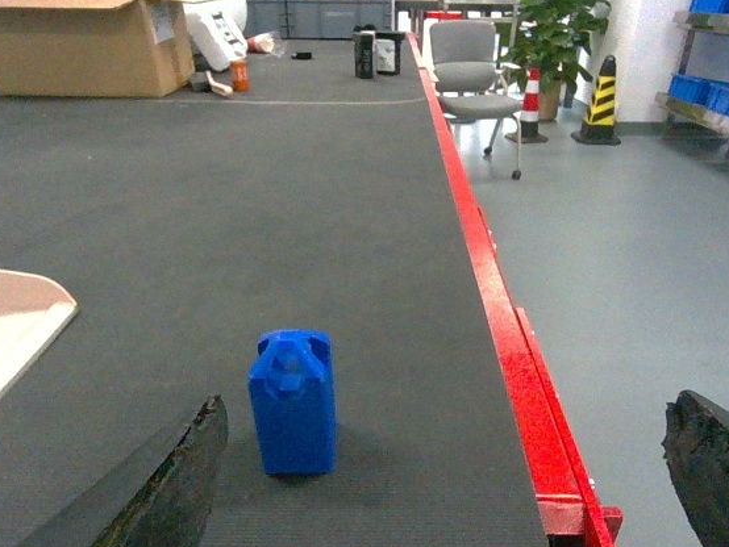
* **more remote of the spot at pixel (x=379, y=546) and the spot at pixel (x=417, y=258):** The spot at pixel (x=417, y=258)
* **more remote of the spot at pixel (x=523, y=334) and the spot at pixel (x=157, y=91):** The spot at pixel (x=157, y=91)
* **more remote of the spot at pixel (x=101, y=391) and the spot at pixel (x=412, y=90):** The spot at pixel (x=412, y=90)
* **camera range to the spot at pixel (x=5, y=172):** 93.4 centimetres
* **estimated 3D distance, the spot at pixel (x=412, y=90) to the spot at pixel (x=101, y=391):** 135.2 centimetres
